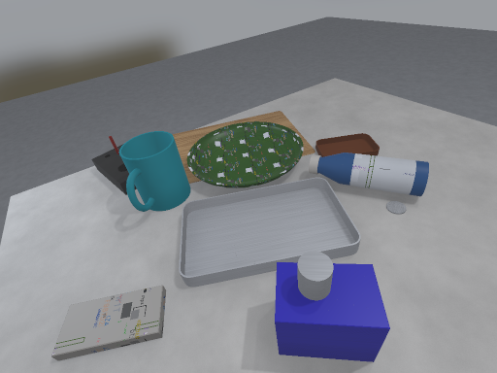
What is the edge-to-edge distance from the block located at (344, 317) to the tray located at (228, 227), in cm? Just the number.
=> 3.5
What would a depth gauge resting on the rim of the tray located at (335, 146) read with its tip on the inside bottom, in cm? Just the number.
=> 1.1
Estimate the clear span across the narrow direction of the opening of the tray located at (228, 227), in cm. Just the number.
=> 12.8
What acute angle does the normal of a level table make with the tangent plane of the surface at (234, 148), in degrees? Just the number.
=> 89
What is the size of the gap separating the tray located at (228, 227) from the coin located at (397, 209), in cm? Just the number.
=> 6.4
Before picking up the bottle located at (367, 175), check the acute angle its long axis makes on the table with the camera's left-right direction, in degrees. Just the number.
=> 23
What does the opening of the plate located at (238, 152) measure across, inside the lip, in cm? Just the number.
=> 20.4
